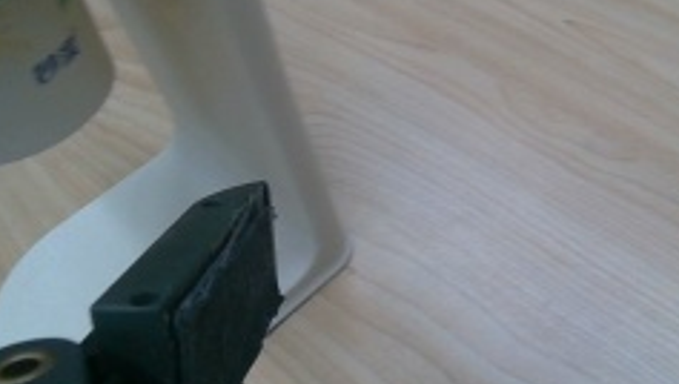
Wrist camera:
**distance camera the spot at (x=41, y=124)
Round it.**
17 centimeters from the camera.

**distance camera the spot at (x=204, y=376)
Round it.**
7 centimeters from the camera.

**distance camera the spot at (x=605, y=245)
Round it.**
24 centimeters from the camera.

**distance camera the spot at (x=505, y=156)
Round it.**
27 centimeters from the camera.

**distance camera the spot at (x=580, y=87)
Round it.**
29 centimeters from the camera.

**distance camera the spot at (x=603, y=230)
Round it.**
24 centimeters from the camera.

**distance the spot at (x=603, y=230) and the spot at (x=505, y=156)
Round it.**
About 6 centimeters, straight-line.

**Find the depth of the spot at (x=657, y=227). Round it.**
The spot at (x=657, y=227) sits about 24 centimeters away.

